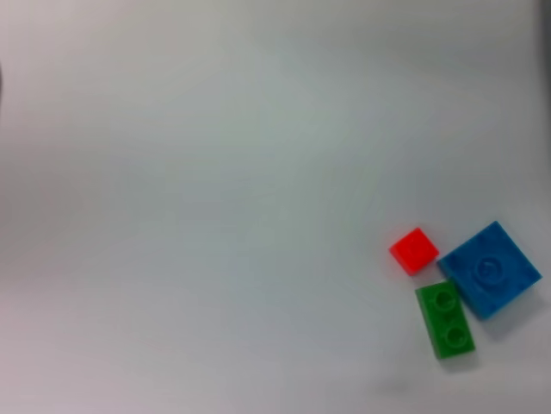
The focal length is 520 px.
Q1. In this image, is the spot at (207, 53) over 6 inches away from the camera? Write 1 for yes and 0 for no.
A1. 1

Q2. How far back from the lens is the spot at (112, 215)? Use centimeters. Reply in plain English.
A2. The camera sees the spot at (112, 215) at a depth of 25.2 centimeters.

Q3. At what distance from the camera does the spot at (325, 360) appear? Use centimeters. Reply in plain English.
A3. The distance from the camera to the spot at (325, 360) is 23.2 centimeters.

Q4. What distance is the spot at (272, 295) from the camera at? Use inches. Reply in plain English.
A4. The spot at (272, 295) is at a depth of 9.4 inches.

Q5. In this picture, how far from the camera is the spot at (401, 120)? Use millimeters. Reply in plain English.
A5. The estimated depth of the spot at (401, 120) from the camera is 261 millimeters.

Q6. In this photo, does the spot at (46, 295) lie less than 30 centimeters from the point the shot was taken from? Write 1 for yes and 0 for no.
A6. 1

